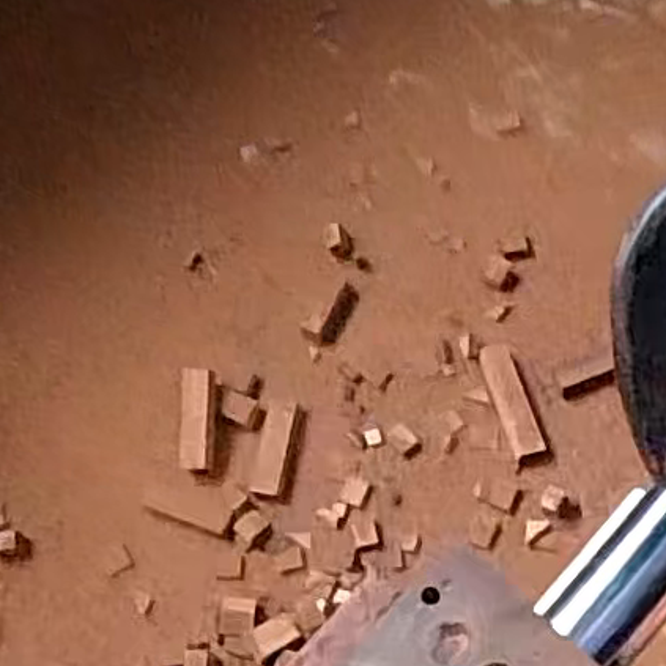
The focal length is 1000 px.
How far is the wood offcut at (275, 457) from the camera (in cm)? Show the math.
Edges: (287, 401), (264, 499)
Physical size ≈ 13.7 cm
Size in the image = √((287 − 264)² + (499 − 401)²) = 101 px
Depth = focal length × physical size / size in the image = 1000 × 13.7 / 101 = 135.6 cm
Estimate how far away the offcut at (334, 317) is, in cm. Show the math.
Edges: (353, 285), (321, 346)
Physical size ≈ 9.9 cm
Size in the image = √((353 − 321)² + (346 − 285)²) = 69 px
Depth = focal length × physical size / size in the image = 1000 × 9.9 / 69 = 143.5 cm
